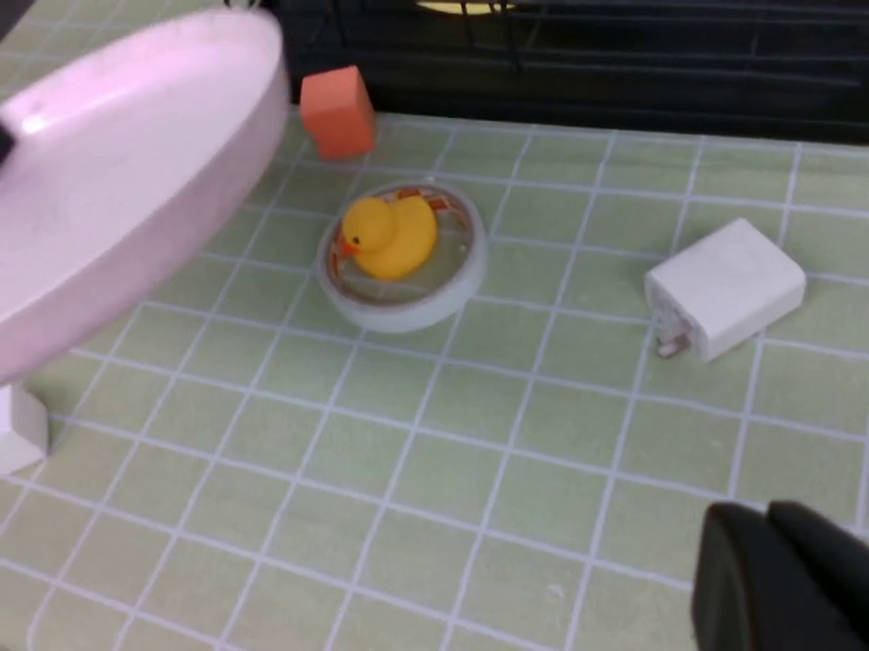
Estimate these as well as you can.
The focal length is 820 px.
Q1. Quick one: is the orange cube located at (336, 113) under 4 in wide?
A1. yes

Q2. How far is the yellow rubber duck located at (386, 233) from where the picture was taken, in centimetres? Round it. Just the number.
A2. 41

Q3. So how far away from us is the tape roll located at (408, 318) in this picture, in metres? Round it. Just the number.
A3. 0.41

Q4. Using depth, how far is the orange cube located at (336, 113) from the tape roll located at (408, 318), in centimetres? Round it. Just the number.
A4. 14

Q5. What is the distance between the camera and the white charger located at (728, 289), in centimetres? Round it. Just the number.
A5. 36

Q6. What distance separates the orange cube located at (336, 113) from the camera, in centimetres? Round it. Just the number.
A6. 47

